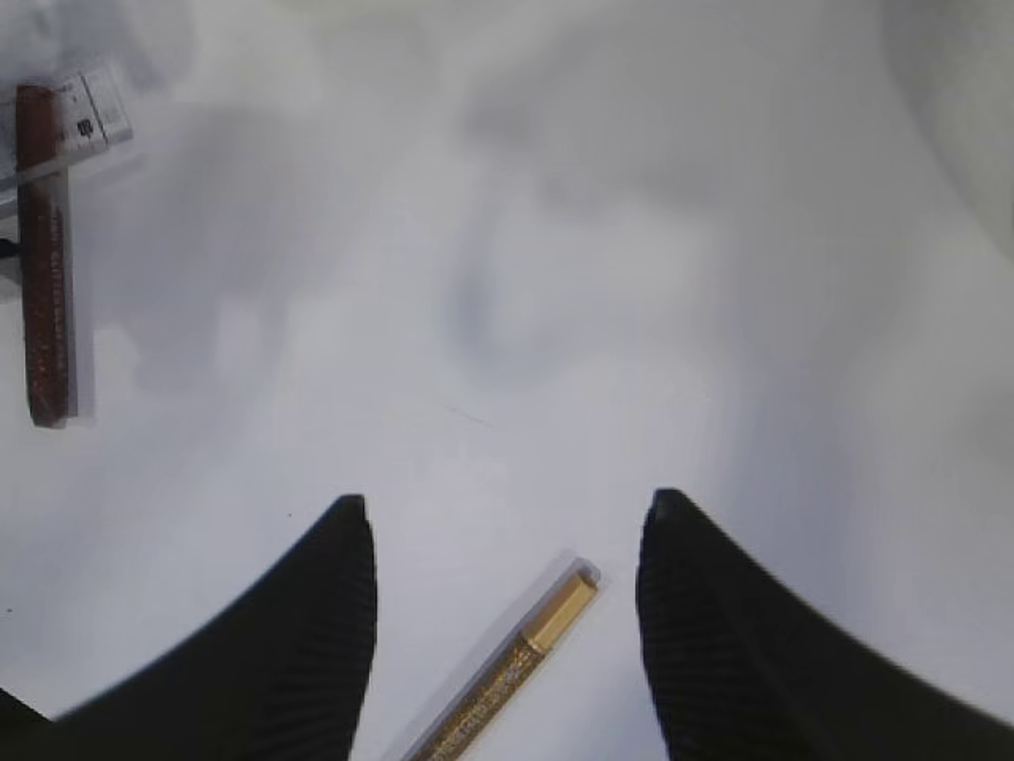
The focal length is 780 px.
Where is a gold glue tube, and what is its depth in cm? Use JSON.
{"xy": [509, 673], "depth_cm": 30.4}
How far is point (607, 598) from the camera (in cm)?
30.8
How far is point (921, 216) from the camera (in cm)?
28.2
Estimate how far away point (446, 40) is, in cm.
28.9
